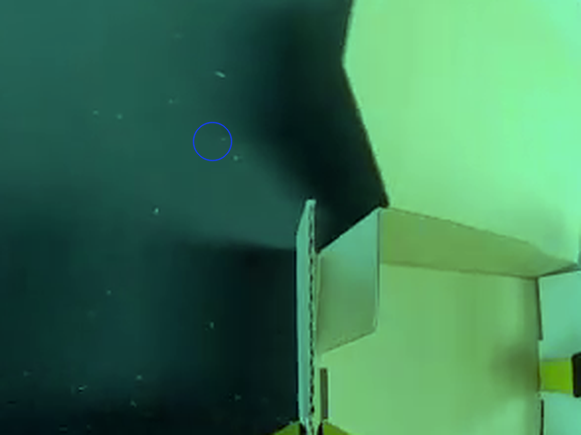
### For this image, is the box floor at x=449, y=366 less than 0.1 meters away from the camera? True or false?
false

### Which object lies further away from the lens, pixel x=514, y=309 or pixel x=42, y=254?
pixel x=514, y=309

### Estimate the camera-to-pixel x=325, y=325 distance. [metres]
0.152

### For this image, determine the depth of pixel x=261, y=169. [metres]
0.165

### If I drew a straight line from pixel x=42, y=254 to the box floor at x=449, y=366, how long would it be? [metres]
0.193

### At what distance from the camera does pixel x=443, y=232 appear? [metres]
0.163

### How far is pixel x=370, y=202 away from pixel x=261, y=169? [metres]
0.056

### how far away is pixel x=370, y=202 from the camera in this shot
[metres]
0.191

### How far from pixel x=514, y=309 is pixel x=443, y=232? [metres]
0.123

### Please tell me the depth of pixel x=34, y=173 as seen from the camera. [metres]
0.120

